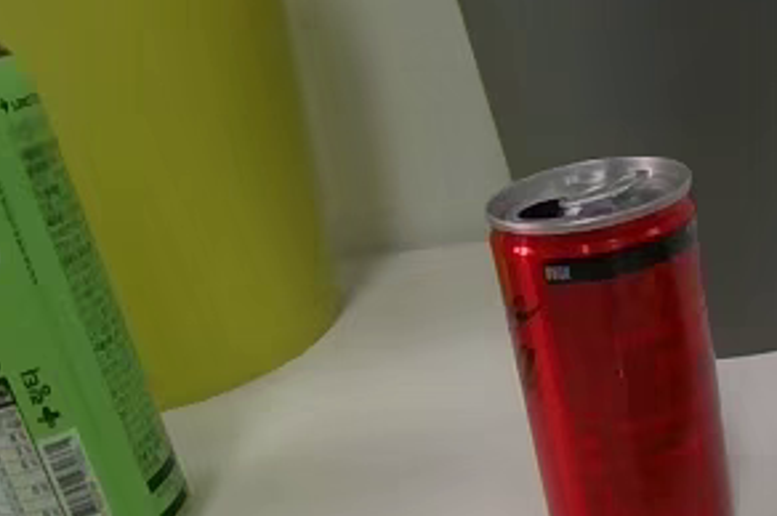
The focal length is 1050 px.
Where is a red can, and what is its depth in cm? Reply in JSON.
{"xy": [605, 296], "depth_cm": 24.9}
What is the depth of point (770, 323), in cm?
39.3
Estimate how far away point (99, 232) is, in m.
0.409
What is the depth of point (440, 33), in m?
0.529
